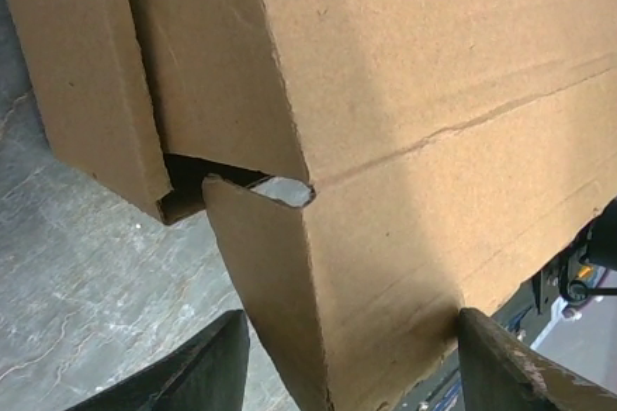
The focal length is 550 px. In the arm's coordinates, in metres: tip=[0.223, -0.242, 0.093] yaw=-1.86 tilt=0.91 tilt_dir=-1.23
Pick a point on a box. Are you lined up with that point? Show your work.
Box: pixel (463, 76)
Spot straight below the gripper: (345, 319)
Gap right in the image: about 0.023 m
Gap up in the image: about 0.063 m
Image right, in the arm's axes = (cos(yaw), sin(yaw)) = (cos(-1.86), sin(-1.86)) = (-0.285, -0.958)
Image up, in the arm's axes = (-sin(yaw), cos(yaw)) = (0.958, -0.285)
Move = gap right * image right + gap up * image up = 0.023 * (-0.285, -0.958) + 0.063 * (0.958, -0.285) = (0.054, -0.040) m
New position = tip + move = (0.223, -0.242) + (0.054, -0.040) = (0.277, -0.282) m
Distance to move = sqrt(0.054^2 + (-0.040)^2) = 0.067 m
Lined up (within 0.02 m)? 0.067 >= 0.02, so no
